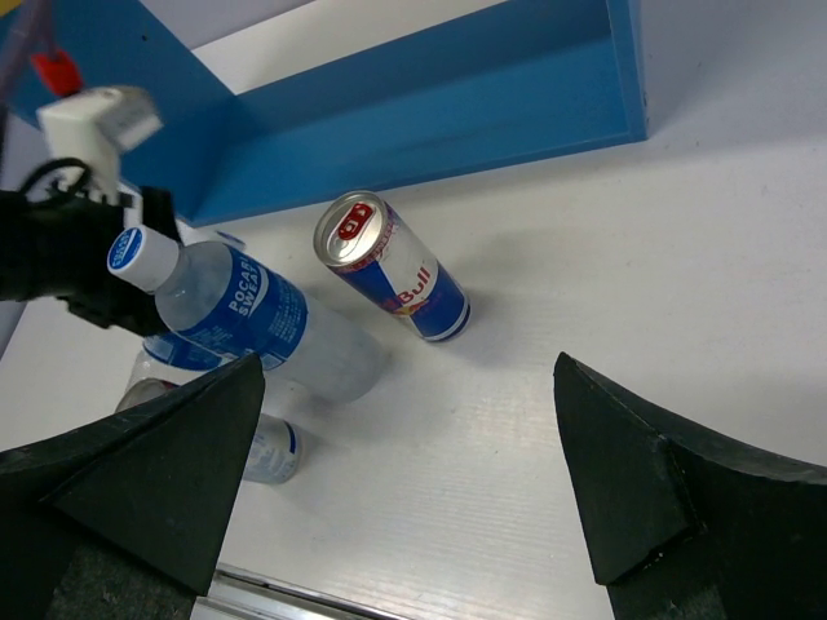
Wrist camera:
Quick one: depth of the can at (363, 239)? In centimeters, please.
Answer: 29.4 cm
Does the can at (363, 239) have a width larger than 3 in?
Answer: No
